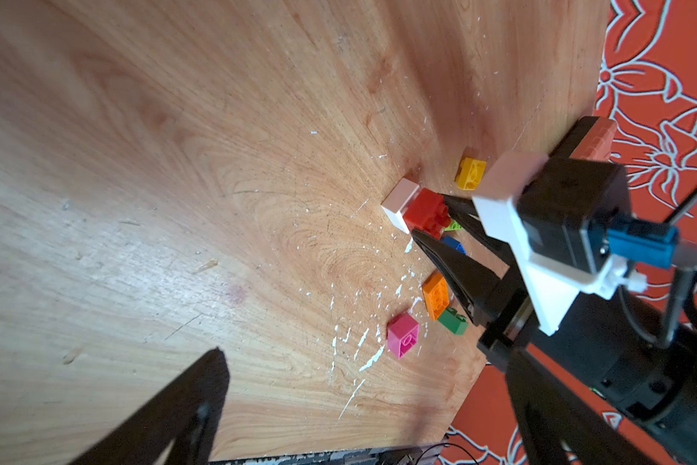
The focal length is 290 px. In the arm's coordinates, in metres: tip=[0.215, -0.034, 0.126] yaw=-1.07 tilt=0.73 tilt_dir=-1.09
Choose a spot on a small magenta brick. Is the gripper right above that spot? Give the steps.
Small magenta brick: pixel (401, 331)
Where the gripper would land: (240, 223)
Error right in the picture: about 0.134 m
Error up in the picture: about -0.177 m
Picture right, in the arm's axes = (cos(yaw), sin(yaw)) = (cos(-1.07), sin(-1.07)) = (0.480, -0.877)
Picture up, in the arm's axes = (-sin(yaw), cos(yaw)) = (0.877, 0.480)
Move = error right * picture right + error up * picture up = 0.134 * (0.480, -0.877) + (-0.177) * (0.877, 0.480) = (-0.091, -0.202) m
Goal = tip + move = (0.215, -0.034) + (-0.091, -0.202) = (0.124, -0.236) m
Distance to move = sqrt((-0.091)^2 + (-0.202)^2) = 0.222 m
Lined up (within 0.02 m)? 0.222 >= 0.02, so no
